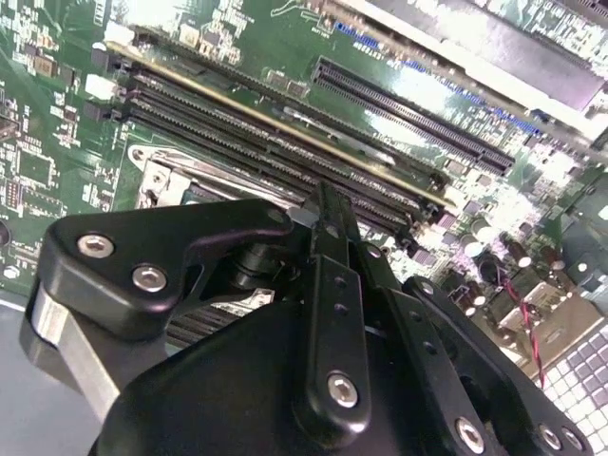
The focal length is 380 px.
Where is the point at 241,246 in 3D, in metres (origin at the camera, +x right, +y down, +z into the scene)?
(-0.016, 0.006, 0.102)

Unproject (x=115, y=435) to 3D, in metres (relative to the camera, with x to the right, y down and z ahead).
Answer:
(-0.025, 0.028, 0.050)

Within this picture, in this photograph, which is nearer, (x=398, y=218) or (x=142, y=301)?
(x=142, y=301)

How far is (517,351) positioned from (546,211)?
0.229 feet

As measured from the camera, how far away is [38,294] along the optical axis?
0.231 feet

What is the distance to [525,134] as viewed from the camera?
15.8cm

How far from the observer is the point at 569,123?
8.8 centimetres

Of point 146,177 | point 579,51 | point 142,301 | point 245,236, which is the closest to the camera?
point 142,301

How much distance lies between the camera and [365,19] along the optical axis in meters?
0.080

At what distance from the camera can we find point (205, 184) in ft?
0.571

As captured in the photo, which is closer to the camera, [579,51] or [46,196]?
[579,51]

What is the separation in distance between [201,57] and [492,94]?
0.364 ft

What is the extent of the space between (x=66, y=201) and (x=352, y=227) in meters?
0.148

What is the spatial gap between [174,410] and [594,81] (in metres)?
0.107

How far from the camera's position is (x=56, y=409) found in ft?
0.613

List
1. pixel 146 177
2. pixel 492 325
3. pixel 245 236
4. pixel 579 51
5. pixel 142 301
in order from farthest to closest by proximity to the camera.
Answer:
1. pixel 492 325
2. pixel 146 177
3. pixel 579 51
4. pixel 245 236
5. pixel 142 301

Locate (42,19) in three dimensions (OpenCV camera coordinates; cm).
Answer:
(-10.3, -8.2, 14.7)

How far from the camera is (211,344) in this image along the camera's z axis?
6.9cm

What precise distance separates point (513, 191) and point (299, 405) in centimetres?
15.3

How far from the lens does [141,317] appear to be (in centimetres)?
6.6

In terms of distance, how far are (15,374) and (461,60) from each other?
0.239 meters

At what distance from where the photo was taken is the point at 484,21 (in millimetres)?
79

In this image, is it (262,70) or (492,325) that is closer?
(262,70)
